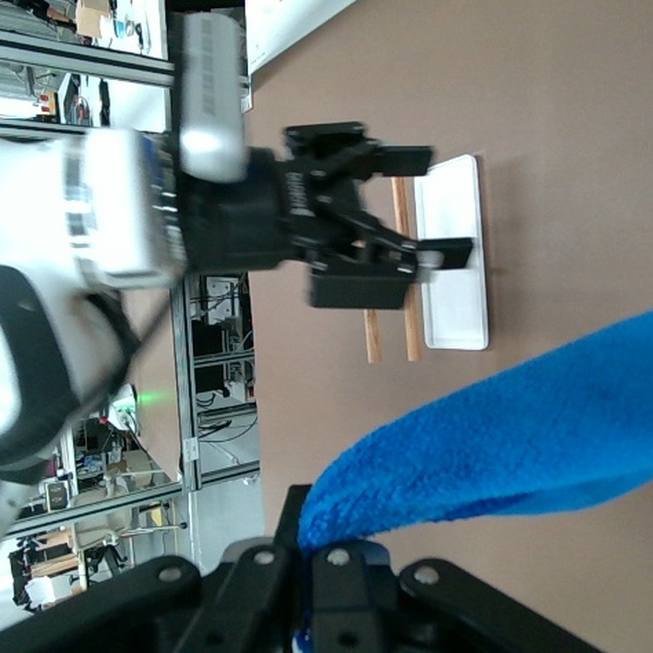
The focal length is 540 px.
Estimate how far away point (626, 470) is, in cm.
12.6
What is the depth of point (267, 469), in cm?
124.4
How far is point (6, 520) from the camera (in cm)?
33.7
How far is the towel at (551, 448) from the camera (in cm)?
13.2
